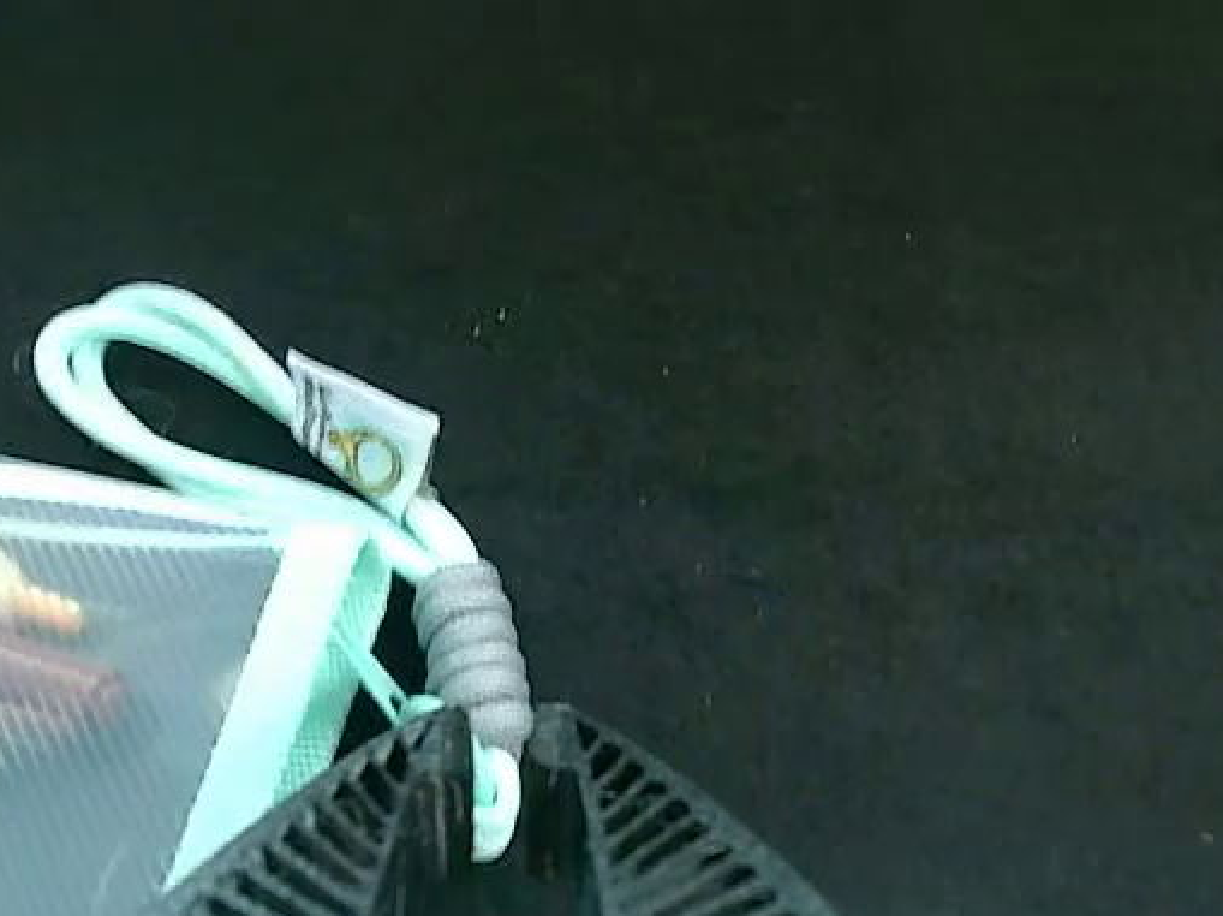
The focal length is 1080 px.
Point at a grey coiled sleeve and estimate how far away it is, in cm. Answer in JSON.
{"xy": [472, 635], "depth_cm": 16.5}
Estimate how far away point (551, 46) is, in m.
0.270
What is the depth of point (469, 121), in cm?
25.7
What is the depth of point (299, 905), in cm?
9.9
